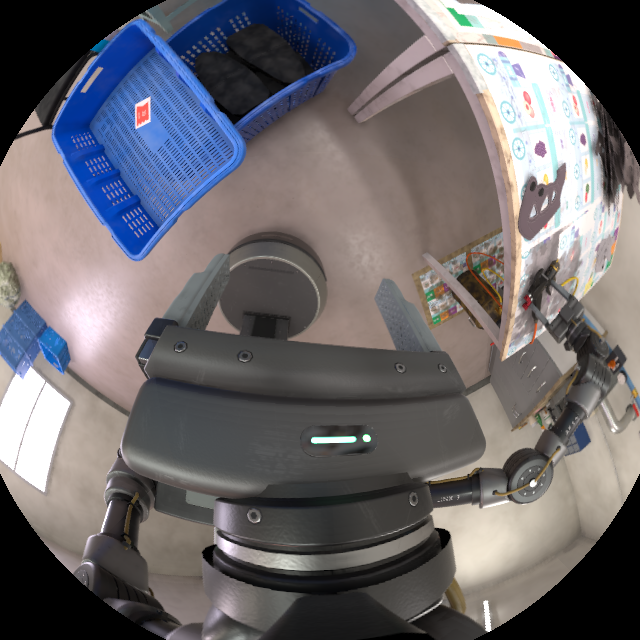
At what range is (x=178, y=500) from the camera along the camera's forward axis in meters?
0.237

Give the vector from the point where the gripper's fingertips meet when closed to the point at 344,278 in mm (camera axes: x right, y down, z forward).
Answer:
(146, -201, 1029)

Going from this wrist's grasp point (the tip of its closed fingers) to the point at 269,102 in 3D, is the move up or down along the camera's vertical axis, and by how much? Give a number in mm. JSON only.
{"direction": "up", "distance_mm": 533}

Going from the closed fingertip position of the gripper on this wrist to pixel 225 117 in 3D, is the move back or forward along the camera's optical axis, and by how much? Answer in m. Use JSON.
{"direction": "forward", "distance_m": 0.107}

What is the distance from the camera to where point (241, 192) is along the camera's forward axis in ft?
2.693

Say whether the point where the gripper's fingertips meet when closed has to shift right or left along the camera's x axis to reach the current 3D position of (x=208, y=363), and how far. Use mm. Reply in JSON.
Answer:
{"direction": "left", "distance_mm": 22}

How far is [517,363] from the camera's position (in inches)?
47.69

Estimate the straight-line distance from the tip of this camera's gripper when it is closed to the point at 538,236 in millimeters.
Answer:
515

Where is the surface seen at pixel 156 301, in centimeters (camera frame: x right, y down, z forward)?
(-110.6, -12.5, 115.0)

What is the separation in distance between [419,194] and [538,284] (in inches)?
30.39

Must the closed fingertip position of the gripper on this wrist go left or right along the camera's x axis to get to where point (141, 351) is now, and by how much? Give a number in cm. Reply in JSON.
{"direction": "left", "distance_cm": 5.7}

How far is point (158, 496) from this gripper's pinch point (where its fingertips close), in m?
0.484

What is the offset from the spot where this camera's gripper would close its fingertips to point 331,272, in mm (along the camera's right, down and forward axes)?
(72, -228, 998)

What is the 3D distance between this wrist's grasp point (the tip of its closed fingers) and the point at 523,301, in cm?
59.4

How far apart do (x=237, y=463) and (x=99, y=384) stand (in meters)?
3.917

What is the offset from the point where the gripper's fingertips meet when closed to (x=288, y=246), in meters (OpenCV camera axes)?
(-0.120, -0.270, 0.685)

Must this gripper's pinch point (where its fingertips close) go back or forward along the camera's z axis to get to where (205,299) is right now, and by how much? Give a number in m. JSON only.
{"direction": "back", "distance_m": 0.051}

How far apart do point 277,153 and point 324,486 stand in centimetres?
103.9

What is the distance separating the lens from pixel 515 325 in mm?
442

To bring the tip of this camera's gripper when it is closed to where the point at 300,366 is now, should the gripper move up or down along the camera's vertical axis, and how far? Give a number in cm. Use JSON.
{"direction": "down", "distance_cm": 4.4}
